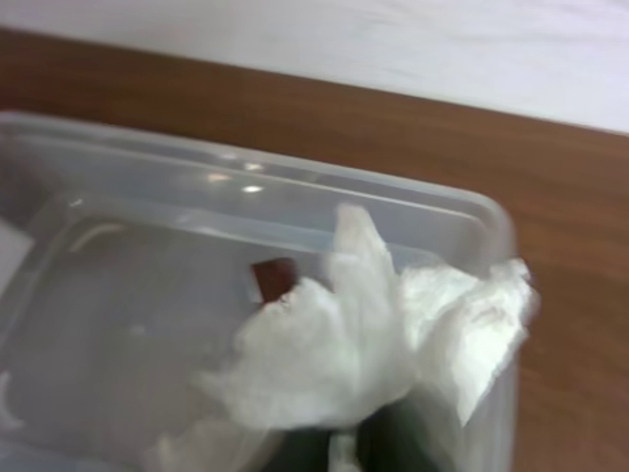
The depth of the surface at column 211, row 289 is 324 millimeters.
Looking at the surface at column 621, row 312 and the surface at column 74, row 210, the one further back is the surface at column 74, row 210.
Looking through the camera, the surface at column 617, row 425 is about 259 millimeters away.
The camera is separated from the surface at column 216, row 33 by 403 millimeters.
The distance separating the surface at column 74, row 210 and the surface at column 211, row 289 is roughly 136 millimeters.
